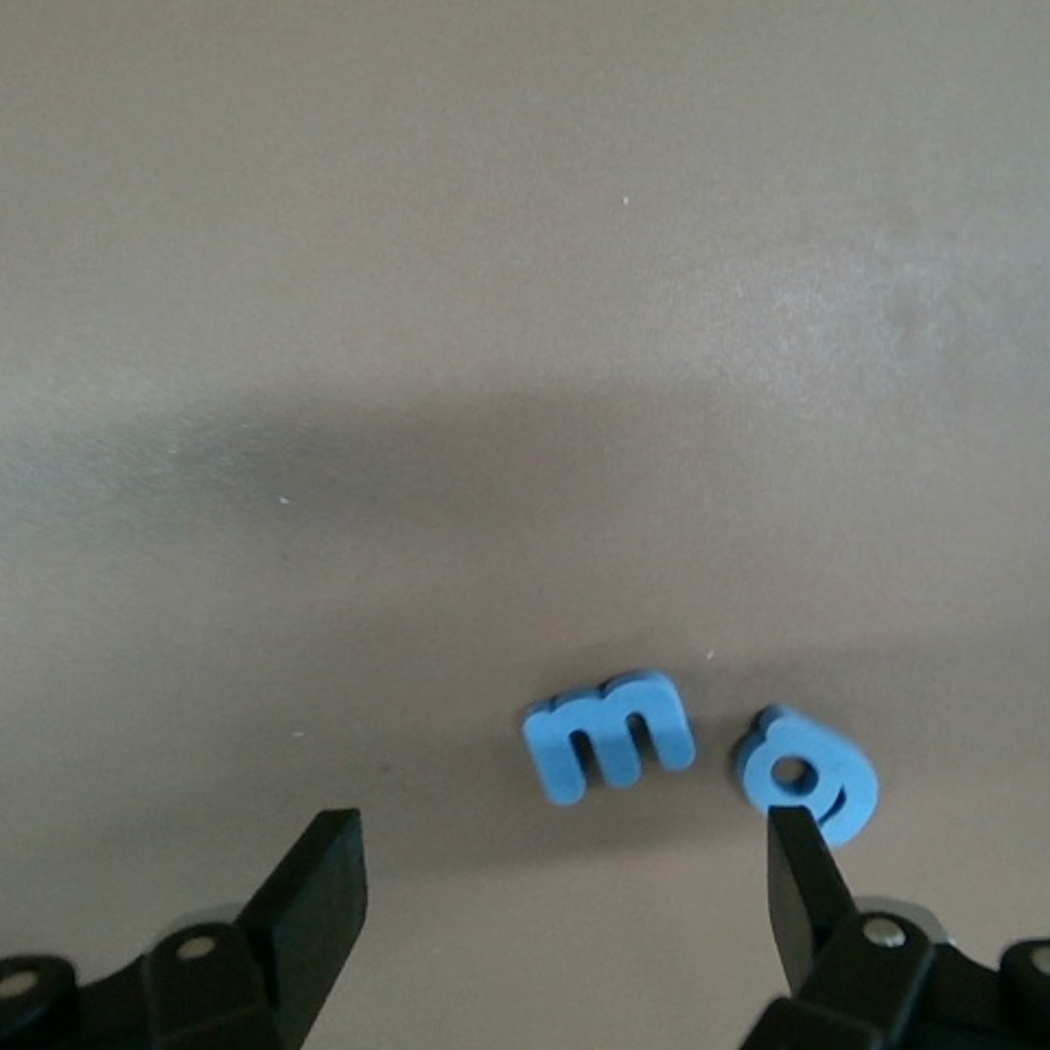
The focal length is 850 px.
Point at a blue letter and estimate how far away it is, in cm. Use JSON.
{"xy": [646, 694], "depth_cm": 19.8}
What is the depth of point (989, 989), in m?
0.103
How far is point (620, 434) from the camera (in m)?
0.196
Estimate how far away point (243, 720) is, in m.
0.207
